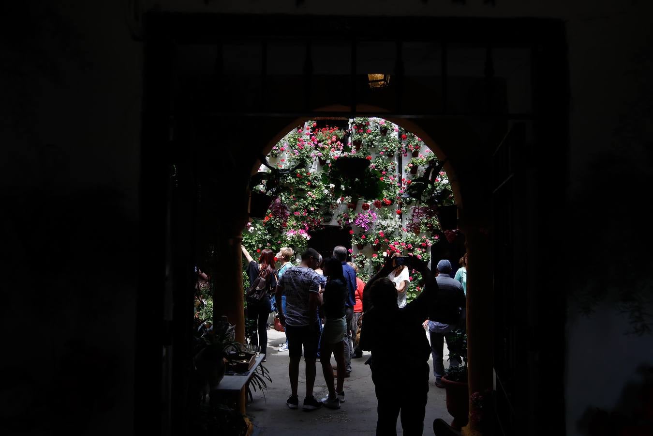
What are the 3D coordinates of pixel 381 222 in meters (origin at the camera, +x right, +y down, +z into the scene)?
(1.25, 0.09, 12.63)

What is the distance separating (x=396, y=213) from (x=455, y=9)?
33.4 ft

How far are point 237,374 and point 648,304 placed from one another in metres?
3.36

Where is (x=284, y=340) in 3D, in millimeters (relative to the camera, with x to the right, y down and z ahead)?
(-776, 2249, 10234)

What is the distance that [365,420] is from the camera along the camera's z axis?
19.0 ft

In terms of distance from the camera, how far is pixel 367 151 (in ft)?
41.4

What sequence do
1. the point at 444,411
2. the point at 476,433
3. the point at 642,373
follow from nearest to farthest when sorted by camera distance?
1. the point at 642,373
2. the point at 476,433
3. the point at 444,411

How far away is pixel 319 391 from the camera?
6949mm

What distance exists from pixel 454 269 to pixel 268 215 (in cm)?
456

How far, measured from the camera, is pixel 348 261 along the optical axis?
10.5m

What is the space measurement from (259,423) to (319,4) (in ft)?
14.5

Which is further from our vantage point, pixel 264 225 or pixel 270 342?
pixel 264 225

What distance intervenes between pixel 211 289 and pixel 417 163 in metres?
7.49

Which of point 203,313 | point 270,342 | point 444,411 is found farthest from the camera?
point 270,342

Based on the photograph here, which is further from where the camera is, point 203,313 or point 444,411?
point 203,313

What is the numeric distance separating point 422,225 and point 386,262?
775 centimetres

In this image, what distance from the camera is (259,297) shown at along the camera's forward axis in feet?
26.1

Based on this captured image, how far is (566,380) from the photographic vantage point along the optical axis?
2557mm

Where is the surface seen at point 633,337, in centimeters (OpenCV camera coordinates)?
(141, 55, 256)

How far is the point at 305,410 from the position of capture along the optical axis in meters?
6.10

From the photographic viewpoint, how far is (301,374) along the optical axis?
773cm

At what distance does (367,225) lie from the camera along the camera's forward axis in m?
12.5

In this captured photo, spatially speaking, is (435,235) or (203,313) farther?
(435,235)
